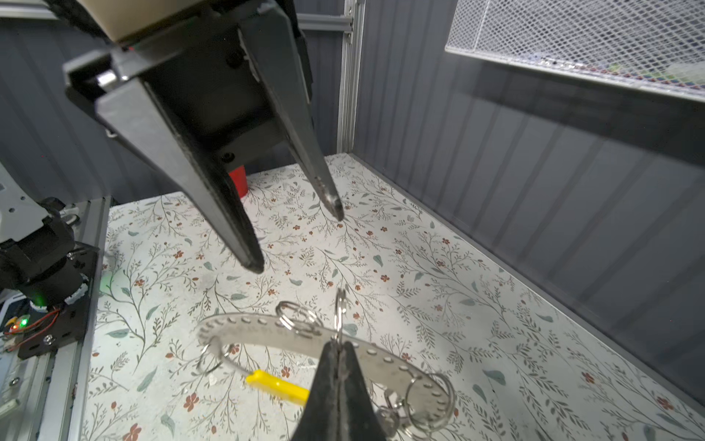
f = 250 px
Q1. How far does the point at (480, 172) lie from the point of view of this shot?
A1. Approximately 0.565 m.

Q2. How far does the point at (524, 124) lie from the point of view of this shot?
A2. Approximately 0.465 m.

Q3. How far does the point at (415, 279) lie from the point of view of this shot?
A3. Approximately 0.496 m.

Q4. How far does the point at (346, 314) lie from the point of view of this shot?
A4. Approximately 0.432 m.

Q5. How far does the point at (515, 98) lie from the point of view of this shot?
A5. Approximately 0.466 m.

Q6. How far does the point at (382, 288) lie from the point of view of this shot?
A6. Approximately 0.476 m.

